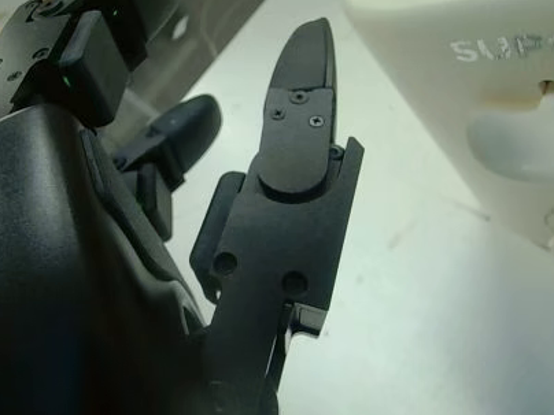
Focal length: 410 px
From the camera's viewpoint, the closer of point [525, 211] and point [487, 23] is point [487, 23].
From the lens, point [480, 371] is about 18.6cm away.
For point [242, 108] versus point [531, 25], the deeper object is point [242, 108].
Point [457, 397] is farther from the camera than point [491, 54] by 8.5cm.
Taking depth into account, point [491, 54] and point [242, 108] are 31.5cm apart.
